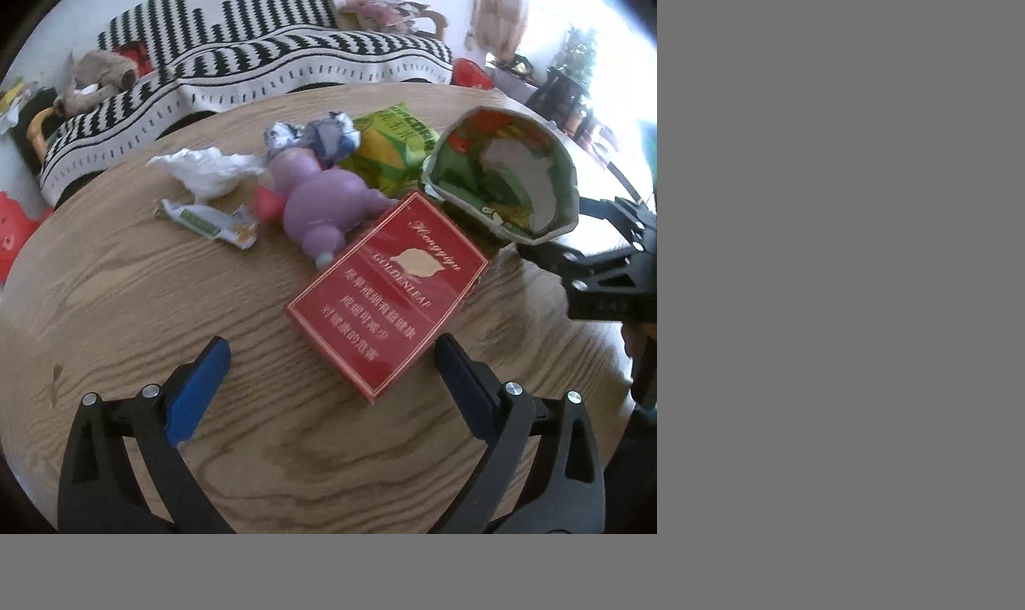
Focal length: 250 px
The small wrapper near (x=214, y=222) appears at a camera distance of 145 mm.
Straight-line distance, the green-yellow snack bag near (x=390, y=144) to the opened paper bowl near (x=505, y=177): 75 mm.
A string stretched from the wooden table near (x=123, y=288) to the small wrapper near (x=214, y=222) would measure 85 mm.
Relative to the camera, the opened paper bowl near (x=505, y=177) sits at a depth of 105 mm.
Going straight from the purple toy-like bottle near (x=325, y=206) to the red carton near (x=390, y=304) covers 55 mm.
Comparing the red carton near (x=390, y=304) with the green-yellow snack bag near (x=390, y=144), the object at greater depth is the green-yellow snack bag.
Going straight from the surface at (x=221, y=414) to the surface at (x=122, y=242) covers 163 mm.
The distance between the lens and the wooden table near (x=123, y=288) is 134 mm.
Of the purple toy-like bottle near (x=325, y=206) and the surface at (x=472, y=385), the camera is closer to the surface at (x=472, y=385).
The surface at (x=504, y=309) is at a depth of 123 mm.
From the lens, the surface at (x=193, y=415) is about 69 mm away.
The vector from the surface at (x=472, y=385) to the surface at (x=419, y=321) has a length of 34 mm.
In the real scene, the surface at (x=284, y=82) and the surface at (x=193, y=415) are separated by 808 mm, point to point.
